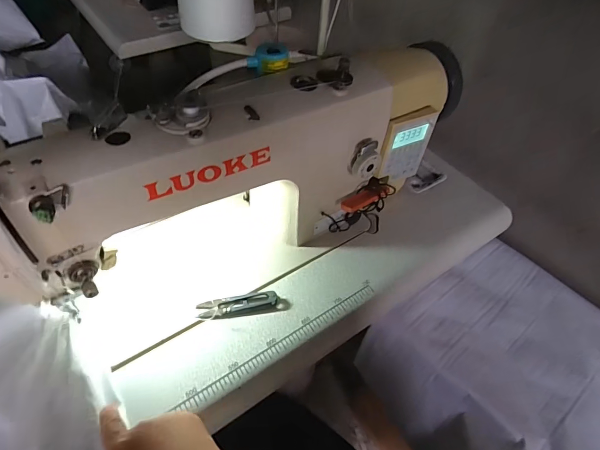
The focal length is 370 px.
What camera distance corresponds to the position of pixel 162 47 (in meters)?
0.976

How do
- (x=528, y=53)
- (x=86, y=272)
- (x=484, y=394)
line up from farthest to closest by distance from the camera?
(x=528, y=53) → (x=484, y=394) → (x=86, y=272)

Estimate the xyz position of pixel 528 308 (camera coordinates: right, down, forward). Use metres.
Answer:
(0.439, 0.161, 0.712)

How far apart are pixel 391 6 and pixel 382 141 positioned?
622 millimetres

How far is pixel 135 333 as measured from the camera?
17.56 inches

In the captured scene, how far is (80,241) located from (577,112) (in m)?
0.901

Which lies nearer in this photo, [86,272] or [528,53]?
[86,272]

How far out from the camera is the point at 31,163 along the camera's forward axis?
0.299 meters

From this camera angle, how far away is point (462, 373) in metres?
0.627

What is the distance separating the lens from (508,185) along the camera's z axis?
1.053m

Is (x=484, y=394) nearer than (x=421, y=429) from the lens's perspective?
Yes

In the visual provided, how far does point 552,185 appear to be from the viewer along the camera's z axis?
92.7cm

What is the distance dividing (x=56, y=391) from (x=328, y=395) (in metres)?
0.872

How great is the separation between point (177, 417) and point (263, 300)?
0.174 meters

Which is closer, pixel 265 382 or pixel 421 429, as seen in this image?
pixel 265 382

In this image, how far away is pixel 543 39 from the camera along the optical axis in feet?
2.655

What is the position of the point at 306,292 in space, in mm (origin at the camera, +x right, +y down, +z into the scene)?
(9, 90, 492)

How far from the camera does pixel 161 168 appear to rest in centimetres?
32.8

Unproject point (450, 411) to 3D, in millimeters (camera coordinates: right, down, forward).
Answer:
(257, 319, 632)

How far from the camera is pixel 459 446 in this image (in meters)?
0.612

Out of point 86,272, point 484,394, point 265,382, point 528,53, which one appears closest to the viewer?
point 86,272

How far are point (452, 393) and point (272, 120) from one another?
21.47 inches

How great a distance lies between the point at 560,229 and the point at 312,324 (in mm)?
831
